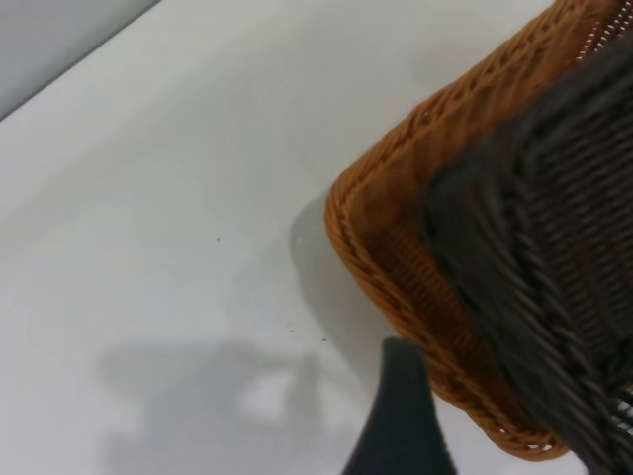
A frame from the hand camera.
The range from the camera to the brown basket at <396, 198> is 408 millimetres.
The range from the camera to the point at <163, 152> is 429 millimetres.
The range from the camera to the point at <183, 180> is 427 millimetres.
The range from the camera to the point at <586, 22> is 409 millimetres.
